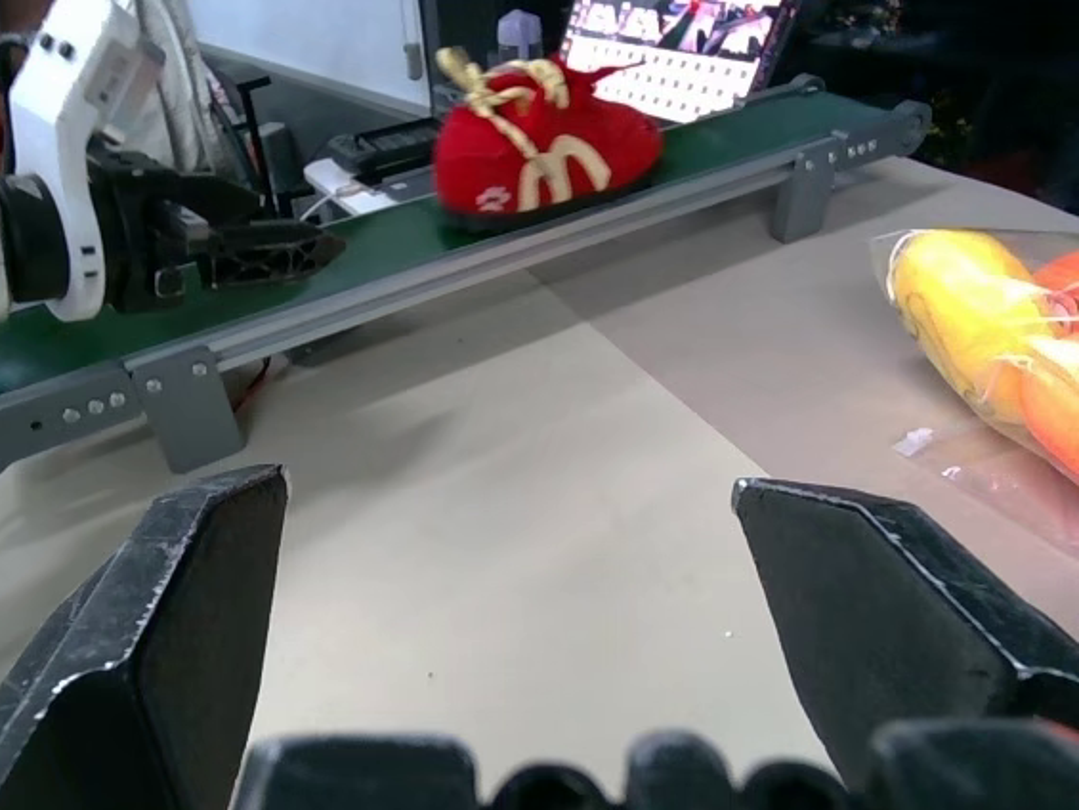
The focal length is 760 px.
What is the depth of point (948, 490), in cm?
34.4
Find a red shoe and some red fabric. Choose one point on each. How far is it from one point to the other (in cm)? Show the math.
Red shoe: at (533, 151), depth ≈ 40.4 cm
Red fabric: at (478, 161), depth ≈ 40.7 cm
Gap in the image plane ≈ 3.0 cm
Depth gap = 40.7 − 40.4 = 0.3 cm
Distance = √(gap in the image plane² + depth gap²) = √(3.0² + 0.3²) = 3.0 cm
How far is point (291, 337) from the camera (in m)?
0.383
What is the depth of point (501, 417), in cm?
42.4
